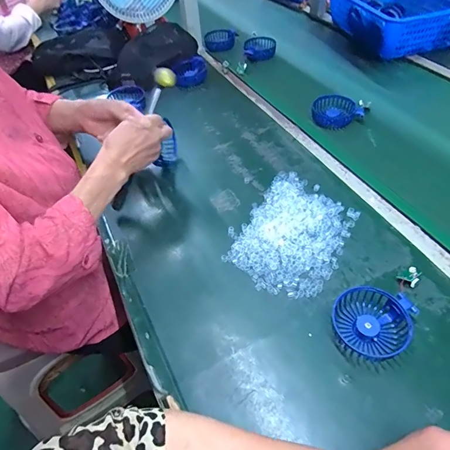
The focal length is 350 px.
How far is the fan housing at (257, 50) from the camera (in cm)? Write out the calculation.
Endpoints: (243, 48), (276, 48)
True size ≈ 8.9 cm
Size in pixels = 276 - 243 = 33 px
Depth = focal length * true size / size in pixels = 350 * 8.9 / 33 = 94.4 cm
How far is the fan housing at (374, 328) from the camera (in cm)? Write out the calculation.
Endpoints: (332, 312), (418, 312)
True size ≈ 10.9 cm
Size in pixels = 418 - 332 = 86 px
Depth = focal length * true size / size in pixels = 350 * 10.9 / 86 = 44.4 cm
